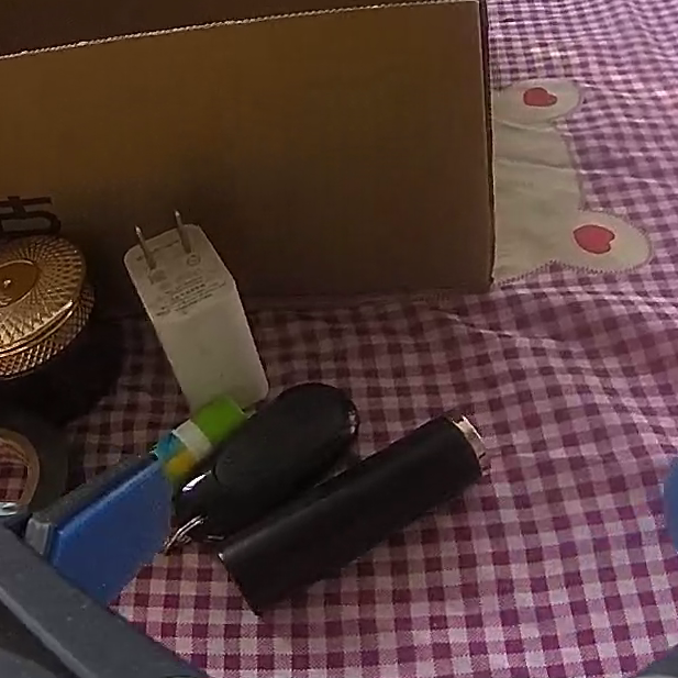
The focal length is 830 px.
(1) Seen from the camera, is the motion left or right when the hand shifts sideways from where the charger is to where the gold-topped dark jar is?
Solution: left
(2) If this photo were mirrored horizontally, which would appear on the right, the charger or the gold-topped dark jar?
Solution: the gold-topped dark jar
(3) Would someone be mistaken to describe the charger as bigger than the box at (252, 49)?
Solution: yes
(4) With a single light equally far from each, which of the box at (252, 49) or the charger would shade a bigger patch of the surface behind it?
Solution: the box
